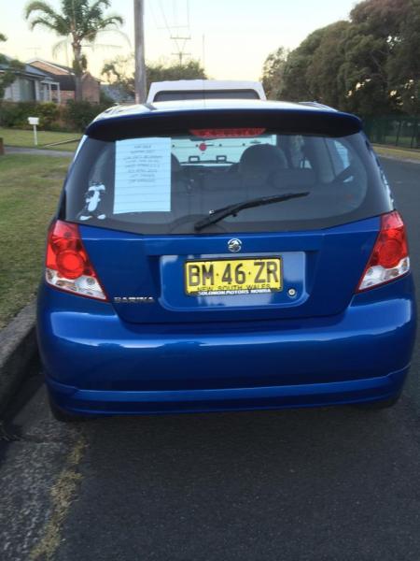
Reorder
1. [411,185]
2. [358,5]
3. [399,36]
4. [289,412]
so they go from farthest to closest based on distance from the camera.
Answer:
[358,5] > [399,36] > [411,185] > [289,412]

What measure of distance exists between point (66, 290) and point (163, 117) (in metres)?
0.85

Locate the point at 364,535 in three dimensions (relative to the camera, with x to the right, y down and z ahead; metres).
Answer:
(0.59, 0.98, 2.31)

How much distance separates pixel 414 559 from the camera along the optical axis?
217 centimetres

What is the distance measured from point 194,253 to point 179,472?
103 centimetres

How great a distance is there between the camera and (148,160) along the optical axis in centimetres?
257

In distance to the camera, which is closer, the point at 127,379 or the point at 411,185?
the point at 127,379

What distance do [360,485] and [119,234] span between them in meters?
1.51

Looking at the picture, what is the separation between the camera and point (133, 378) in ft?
8.07

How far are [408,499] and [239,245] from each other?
128cm

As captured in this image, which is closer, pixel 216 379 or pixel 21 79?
pixel 216 379

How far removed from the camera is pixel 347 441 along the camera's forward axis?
2992 mm

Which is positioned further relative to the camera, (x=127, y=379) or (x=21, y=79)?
(x=21, y=79)

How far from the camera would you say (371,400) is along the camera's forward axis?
8.77 ft

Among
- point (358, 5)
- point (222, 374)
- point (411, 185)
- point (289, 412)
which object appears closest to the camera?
point (222, 374)

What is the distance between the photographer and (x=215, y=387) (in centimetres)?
250

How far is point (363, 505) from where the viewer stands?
2.49 meters

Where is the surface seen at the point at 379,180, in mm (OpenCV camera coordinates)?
(763, -447, 2703)

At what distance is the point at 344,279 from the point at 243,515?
1053 mm

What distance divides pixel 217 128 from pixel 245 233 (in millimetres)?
500

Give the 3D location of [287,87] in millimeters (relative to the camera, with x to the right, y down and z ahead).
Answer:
(7702, -19048, 59344)

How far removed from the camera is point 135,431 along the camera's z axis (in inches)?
122

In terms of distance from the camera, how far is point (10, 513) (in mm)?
2436
